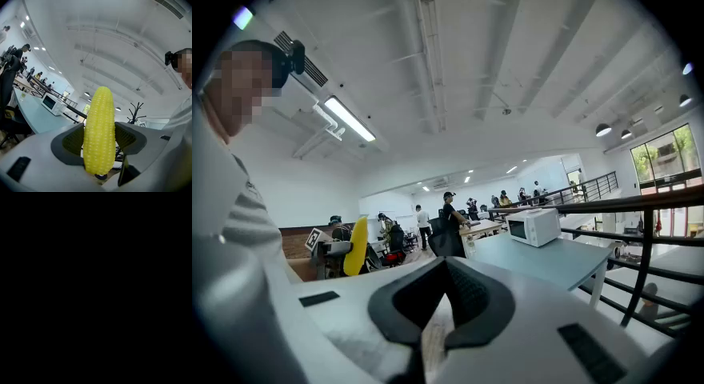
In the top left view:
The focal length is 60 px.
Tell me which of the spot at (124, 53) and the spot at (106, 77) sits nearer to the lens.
The spot at (124, 53).
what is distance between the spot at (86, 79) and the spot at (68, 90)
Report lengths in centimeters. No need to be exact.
Around 235 cm.
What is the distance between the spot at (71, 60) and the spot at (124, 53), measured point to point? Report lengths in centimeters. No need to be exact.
Around 287 cm.
